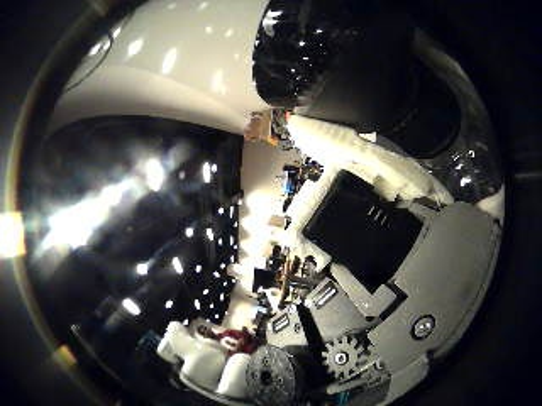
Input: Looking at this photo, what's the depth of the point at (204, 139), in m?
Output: about 3.830 m
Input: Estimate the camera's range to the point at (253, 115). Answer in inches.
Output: about 79.9 in
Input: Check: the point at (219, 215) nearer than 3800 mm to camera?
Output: no
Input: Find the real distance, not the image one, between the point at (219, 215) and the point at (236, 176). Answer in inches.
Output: about 82.1 in
